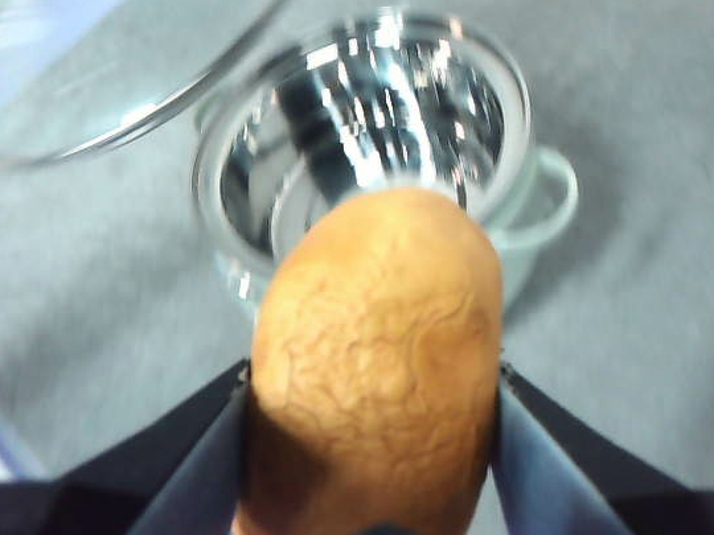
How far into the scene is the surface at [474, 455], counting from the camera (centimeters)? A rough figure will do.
10 cm
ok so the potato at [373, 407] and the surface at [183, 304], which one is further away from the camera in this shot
the surface at [183, 304]
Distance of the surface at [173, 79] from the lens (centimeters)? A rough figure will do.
73 cm
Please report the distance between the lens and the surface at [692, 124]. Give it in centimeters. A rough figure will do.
49 cm
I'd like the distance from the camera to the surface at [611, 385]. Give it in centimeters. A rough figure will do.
40 cm
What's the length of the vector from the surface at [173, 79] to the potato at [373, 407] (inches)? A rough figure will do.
28 in
